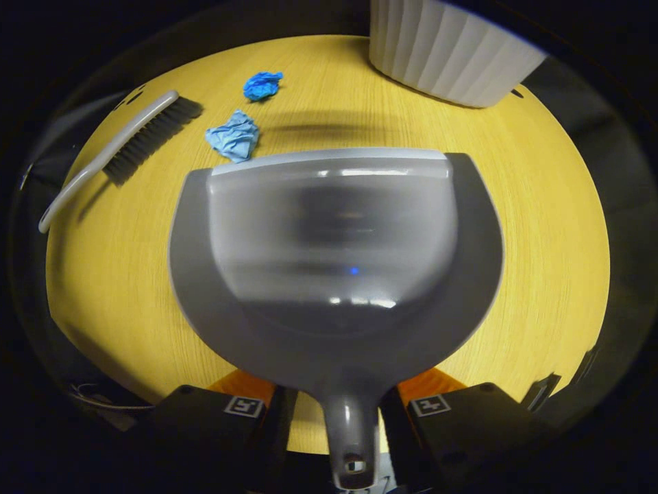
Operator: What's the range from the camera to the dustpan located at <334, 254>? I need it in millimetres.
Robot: That's 145mm.
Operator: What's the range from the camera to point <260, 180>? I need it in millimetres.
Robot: That's 153mm.
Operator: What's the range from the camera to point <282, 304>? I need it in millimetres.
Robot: That's 140mm.
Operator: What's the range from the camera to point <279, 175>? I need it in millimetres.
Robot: That's 152mm.
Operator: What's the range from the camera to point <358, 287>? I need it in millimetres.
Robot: That's 140mm.
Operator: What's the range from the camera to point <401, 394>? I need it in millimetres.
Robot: That's 69mm.
